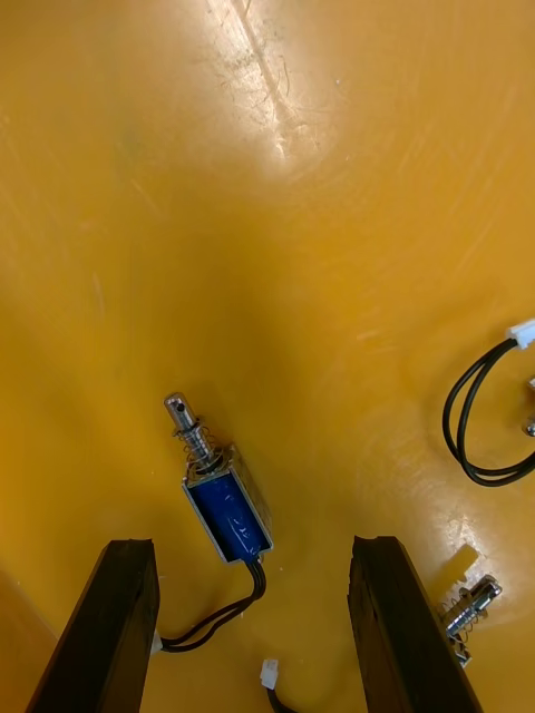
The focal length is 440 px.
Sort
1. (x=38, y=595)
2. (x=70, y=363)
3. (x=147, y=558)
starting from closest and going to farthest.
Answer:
(x=147, y=558) < (x=70, y=363) < (x=38, y=595)

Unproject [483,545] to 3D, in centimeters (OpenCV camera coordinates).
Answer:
(7.2, 6.4, 13.9)

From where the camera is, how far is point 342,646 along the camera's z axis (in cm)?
15.0

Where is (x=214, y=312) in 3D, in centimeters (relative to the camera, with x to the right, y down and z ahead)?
(-1.1, -0.9, 11.4)

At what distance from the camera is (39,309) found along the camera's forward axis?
11.3 cm

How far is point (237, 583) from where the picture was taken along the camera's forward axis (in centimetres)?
14.1

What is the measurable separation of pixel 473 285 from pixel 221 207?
2.69 inches

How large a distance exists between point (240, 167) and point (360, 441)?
0.081 metres

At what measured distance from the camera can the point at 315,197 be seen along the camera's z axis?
0.107 meters

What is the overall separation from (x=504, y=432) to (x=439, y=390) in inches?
0.99

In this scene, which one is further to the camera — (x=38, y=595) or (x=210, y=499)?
(x=38, y=595)

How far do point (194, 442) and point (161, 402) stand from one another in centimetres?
1.5

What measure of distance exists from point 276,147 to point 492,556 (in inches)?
5.52

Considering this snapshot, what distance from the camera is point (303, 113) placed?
101 millimetres

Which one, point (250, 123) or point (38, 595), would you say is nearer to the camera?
point (250, 123)

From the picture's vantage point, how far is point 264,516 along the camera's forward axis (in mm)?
124

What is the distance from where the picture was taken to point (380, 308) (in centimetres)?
11.5

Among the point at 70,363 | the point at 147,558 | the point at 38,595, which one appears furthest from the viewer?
the point at 38,595

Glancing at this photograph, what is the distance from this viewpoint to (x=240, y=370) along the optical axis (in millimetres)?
119

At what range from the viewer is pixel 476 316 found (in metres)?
0.117

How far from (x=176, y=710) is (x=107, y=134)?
0.189m

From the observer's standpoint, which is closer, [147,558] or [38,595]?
[147,558]

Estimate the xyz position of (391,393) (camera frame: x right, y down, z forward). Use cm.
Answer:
(3.8, 1.3, 12.3)
